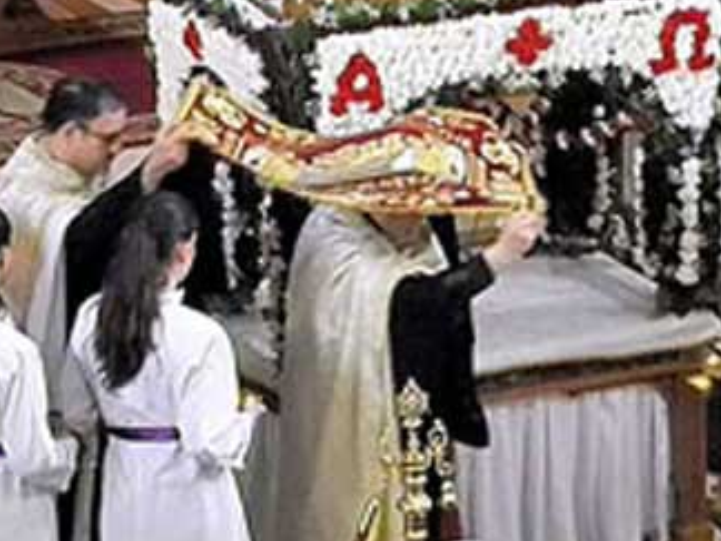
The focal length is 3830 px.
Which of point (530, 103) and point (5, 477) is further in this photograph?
point (530, 103)

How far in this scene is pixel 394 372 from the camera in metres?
11.5

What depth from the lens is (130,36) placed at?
59.5ft

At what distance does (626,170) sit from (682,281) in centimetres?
92

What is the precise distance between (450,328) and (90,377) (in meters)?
1.15

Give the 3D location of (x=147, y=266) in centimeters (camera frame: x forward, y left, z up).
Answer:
(1071, 59, 1)

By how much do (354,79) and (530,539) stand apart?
1.74m

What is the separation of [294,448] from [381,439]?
0.45 meters

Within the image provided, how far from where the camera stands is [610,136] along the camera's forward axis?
42.3 feet

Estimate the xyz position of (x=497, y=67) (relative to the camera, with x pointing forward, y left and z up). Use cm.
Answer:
(1199, -43, 63)

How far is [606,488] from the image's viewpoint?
1253 centimetres

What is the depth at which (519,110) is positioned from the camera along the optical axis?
13.1 meters

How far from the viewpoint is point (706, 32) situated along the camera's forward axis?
481 inches

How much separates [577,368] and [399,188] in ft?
4.04

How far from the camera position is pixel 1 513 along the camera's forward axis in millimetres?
10901

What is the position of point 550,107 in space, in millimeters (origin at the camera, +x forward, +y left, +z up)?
(13064, -650, 555)

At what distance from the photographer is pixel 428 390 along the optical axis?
11.5 meters

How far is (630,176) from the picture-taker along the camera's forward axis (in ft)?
43.5

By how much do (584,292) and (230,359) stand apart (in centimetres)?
236
